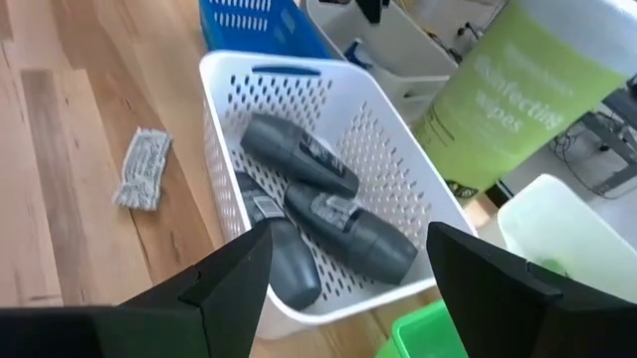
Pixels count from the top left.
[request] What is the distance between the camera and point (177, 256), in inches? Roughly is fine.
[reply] 9 in.
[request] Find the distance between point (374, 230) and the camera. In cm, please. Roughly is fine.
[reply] 23 cm.
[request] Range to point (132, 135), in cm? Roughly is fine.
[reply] 26 cm.
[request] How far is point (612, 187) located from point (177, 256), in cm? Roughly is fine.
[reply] 333 cm.
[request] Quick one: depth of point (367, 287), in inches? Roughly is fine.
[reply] 10 in.
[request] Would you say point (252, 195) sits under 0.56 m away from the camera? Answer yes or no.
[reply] Yes.
